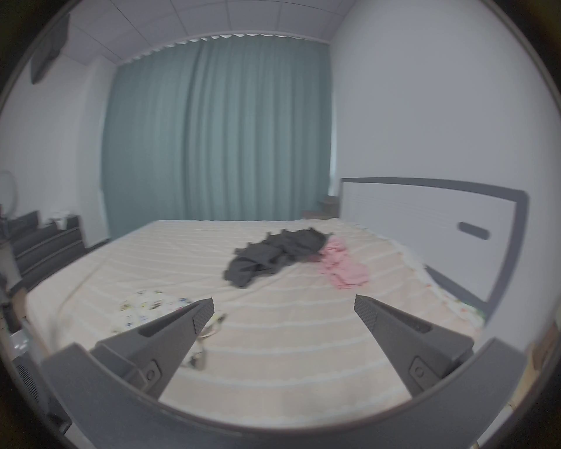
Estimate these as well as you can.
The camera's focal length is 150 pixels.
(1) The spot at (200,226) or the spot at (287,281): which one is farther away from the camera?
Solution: The spot at (200,226).
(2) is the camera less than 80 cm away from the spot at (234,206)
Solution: No.
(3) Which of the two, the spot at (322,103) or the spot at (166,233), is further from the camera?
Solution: The spot at (322,103).
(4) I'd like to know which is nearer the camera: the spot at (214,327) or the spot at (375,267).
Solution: The spot at (214,327).
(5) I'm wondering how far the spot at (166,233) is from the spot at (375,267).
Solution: Roughly 137.3 cm.
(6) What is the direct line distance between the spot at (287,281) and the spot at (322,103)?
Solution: Roughly 201.1 cm.
